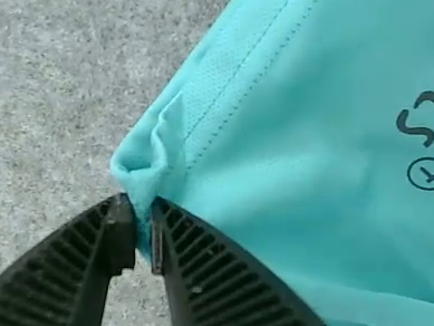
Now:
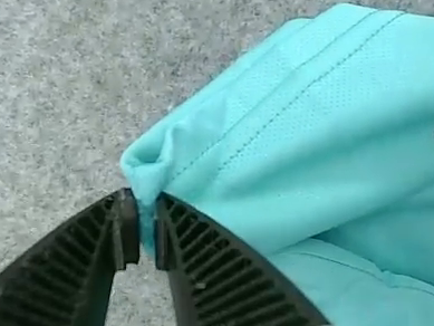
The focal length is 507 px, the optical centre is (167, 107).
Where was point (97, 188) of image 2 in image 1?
hidden
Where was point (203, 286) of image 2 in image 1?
on the gripper
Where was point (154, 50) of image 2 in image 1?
[50, 113]
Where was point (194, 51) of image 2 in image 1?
[87, 98]
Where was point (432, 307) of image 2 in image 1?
[427, 260]
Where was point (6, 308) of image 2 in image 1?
on the gripper
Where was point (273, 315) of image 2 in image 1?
on the gripper
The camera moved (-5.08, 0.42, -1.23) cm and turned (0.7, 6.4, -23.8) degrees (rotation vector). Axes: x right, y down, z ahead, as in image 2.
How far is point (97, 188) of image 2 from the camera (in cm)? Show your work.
In image 1: hidden, so can't triangulate
Estimated depth ≈ 18.7 cm
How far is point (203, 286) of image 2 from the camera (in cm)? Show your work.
In image 1: it moves with the camera, so can't triangulate
Estimated depth ≈ 9.4 cm
